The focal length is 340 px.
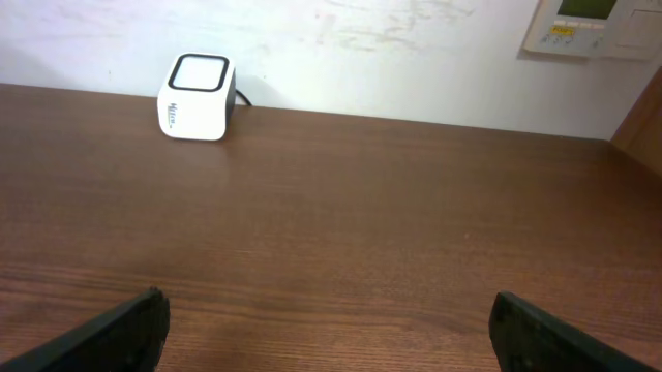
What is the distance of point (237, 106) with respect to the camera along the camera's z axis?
590mm

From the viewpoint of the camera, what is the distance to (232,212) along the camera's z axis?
13.96 inches

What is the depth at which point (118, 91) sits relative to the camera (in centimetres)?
59.0

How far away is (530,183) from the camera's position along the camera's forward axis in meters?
0.47

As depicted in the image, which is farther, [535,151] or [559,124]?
[559,124]

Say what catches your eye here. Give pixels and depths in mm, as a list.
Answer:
- white barcode scanner [198,95]: 452 mm
- control panel [590,26]: 535 mm

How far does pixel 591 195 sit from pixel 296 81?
18.92 inches

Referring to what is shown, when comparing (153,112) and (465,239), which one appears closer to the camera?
(465,239)

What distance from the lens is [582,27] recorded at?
0.54 metres

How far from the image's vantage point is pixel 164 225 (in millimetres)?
328

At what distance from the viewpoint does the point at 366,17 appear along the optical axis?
0.53 m

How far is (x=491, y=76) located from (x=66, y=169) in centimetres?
64.6

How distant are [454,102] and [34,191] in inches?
24.34

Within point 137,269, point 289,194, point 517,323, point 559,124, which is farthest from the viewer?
point 559,124

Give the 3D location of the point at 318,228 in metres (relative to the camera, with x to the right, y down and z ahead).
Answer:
(-0.010, 0.046, 0.348)

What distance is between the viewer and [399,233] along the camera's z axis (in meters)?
0.35

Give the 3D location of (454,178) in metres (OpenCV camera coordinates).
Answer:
(0.175, -0.009, 0.464)

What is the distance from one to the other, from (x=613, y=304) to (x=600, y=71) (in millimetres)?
466
